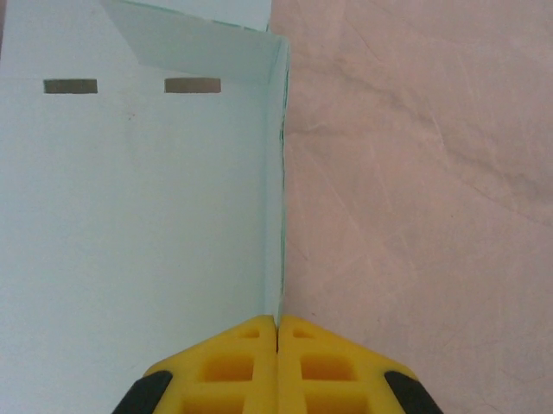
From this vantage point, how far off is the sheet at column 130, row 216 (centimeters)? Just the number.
13.0
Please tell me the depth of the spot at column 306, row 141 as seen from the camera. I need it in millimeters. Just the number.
152
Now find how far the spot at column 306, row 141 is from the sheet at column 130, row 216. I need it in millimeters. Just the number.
80
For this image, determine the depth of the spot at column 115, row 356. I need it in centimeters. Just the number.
12.3
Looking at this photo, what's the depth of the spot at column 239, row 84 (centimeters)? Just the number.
13.9
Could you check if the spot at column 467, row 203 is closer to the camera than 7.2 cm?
No
